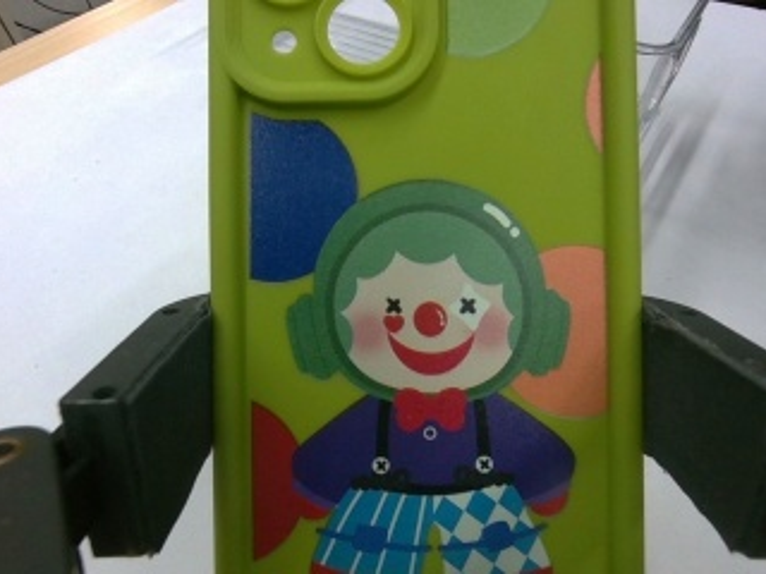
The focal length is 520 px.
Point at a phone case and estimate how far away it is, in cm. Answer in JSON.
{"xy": [424, 233], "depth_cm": 7.9}
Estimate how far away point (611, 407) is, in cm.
7.9
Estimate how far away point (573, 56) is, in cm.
7.7
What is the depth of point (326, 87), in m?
0.08
